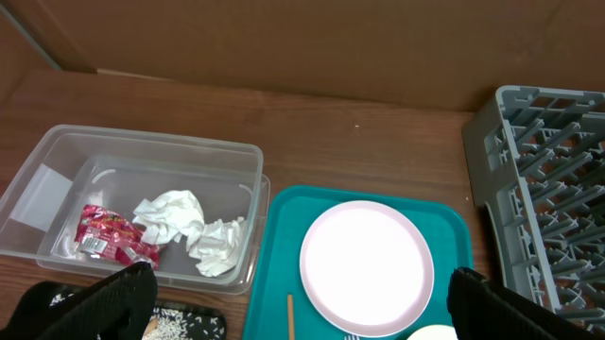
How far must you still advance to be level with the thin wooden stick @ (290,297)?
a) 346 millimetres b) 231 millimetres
b) 231 millimetres
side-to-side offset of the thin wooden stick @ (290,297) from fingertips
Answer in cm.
left by 1.8 centimetres
